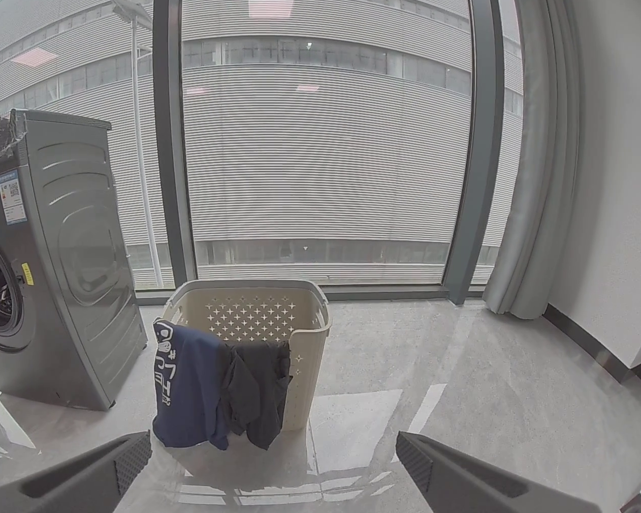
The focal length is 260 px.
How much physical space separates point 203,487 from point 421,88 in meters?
1.746

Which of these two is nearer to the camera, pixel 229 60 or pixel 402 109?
pixel 229 60

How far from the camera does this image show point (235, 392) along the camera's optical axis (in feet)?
1.465

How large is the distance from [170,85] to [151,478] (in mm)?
1312

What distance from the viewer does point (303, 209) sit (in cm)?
128.5

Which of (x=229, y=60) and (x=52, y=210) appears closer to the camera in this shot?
(x=52, y=210)

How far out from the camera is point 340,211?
4.359 ft

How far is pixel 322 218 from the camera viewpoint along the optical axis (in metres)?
1.321

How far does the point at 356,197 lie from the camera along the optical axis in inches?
52.13

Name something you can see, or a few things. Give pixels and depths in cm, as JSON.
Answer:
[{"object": "basket", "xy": [258, 320], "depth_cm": 74.0}, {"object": "sweatshirt", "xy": [186, 385], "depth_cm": 44.3}]

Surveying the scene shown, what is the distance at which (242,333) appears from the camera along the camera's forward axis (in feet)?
2.440

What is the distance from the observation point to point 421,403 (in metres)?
0.763

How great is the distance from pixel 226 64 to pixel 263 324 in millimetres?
1094

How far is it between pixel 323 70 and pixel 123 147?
3.139ft

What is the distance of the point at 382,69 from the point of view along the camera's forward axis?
113.9 centimetres

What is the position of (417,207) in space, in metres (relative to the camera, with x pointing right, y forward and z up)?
(0.520, 1.416, 0.268)

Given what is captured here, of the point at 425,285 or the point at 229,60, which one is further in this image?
the point at 425,285

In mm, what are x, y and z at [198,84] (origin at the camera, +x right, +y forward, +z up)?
(-484, 983, 773)
